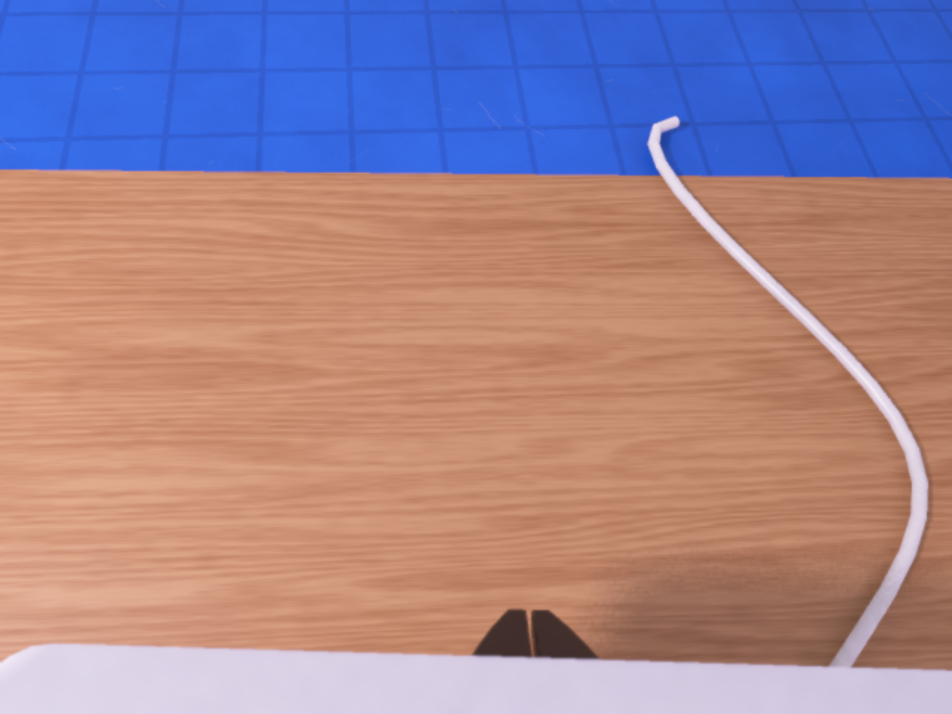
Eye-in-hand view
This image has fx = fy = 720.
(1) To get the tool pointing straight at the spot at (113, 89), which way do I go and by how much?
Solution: 0.165 m left and 0.159 m up should do it.
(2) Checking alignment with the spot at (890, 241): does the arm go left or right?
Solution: I'd say right.
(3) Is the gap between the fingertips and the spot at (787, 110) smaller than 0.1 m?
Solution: No
